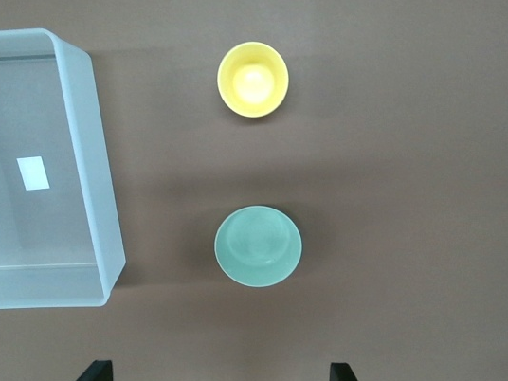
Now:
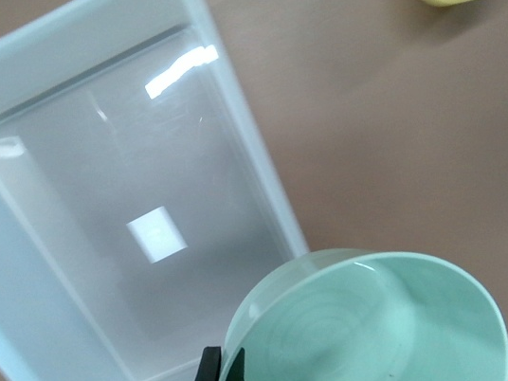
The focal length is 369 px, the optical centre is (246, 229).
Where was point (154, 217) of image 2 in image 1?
[34, 161]
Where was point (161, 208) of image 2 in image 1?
[40, 157]
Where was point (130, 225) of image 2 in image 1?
[19, 160]
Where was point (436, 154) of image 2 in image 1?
[223, 192]
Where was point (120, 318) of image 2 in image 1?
out of view
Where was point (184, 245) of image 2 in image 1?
[47, 186]
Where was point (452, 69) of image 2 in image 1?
[243, 145]
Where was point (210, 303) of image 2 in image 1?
[55, 230]
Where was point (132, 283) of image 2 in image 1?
[7, 197]
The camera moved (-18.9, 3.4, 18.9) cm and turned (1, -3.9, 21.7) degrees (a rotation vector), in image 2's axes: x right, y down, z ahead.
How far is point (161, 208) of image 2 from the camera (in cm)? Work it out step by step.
In image 1: (40, 157)
Lens distortion: small
Without the rotation = (40, 157) rotated by (-1, 3.9, -21.7) degrees = (61, 240)
Parallax in x = 61 - 161 = -100 px
Pixels from centre = 61 - 246 = -185 px
Depth = (focal length × move right - pixels from centre × move ahead) / parallax = (369 × (-18.9) - (-185) × 18.9) / (-100) = (-6974.1 - (-3496.5)) / (-100) = -3477.6 / (-100) = 34.8 cm
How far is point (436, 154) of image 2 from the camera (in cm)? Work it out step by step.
In image 1: (223, 192)
Lens distortion: small
Without the rotation = (223, 192) rotated by (-1, 3.9, -21.7) degrees = (237, 205)
Parallax in x = 237 - 436 = -199 px
Pixels from centre = 237 - 246 = -9 px
Depth = (focal length × move right - pixels from centre × move ahead) / parallax = (369 × (-18.9) - (-9) × 18.9) / (-199) = (-6974.1 - (-170.1)) / (-199) = -6804 / (-199) = 34.2 cm
